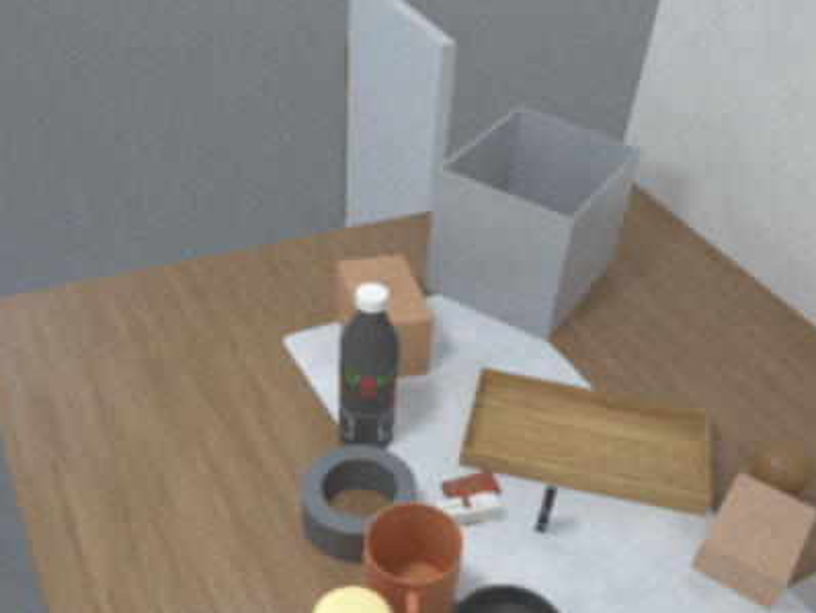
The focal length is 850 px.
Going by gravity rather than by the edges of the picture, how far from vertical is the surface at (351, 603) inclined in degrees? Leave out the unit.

90

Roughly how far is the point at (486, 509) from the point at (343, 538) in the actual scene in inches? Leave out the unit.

6.1

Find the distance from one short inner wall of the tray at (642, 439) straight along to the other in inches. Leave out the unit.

10.8

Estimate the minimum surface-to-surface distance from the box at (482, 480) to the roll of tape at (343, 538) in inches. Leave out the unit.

1.5

